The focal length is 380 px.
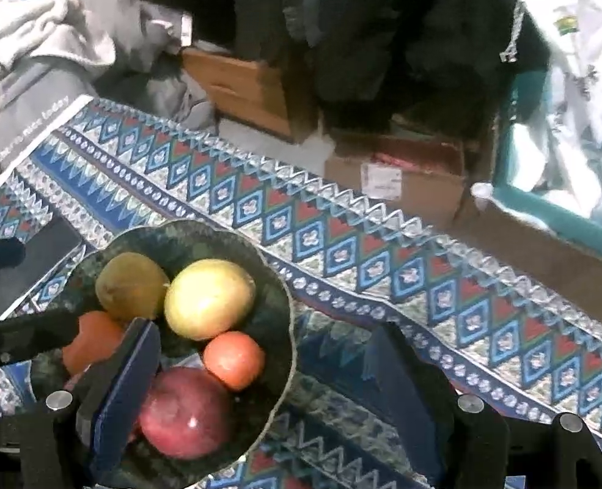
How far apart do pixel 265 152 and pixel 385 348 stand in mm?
882

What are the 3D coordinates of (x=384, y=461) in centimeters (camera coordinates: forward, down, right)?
(24.3, 16.1, 6.5)

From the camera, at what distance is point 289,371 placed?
24.7 cm

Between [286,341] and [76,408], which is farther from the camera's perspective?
[286,341]

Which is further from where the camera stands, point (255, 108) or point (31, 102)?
point (255, 108)

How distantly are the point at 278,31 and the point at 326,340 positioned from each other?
1.618 ft

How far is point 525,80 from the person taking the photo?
0.46 m

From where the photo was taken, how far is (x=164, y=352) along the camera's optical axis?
1.041 ft

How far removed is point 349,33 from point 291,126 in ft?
1.45

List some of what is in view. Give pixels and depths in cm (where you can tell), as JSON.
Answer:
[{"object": "dark scalloped glass bowl", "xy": [273, 283]}, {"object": "yellow apple", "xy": [209, 298], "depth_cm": 28.0}]

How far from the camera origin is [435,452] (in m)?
0.07

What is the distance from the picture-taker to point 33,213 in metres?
0.42

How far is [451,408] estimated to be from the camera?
7.8 cm

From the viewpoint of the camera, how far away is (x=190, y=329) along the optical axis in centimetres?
28.3

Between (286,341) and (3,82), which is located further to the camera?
(3,82)

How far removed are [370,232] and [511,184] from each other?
0.20 m

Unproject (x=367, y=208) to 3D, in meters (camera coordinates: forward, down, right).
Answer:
(0.358, -0.034, 0.064)

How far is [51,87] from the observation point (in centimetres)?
48.4
